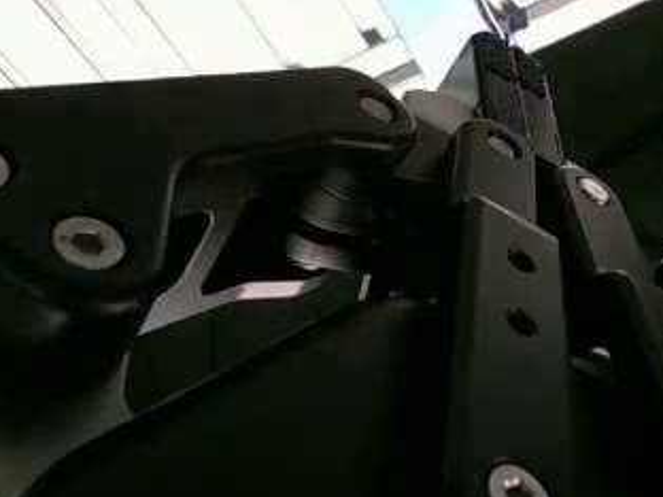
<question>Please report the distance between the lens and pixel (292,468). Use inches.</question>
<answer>2.8 in</answer>
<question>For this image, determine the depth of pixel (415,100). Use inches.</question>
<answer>5.3 in</answer>
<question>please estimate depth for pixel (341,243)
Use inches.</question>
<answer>4.4 in</answer>
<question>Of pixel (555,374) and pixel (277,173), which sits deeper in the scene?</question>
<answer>pixel (277,173)</answer>
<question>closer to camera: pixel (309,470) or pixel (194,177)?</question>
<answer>pixel (309,470)</answer>
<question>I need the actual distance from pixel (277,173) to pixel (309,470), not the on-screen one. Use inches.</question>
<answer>1.6 in</answer>
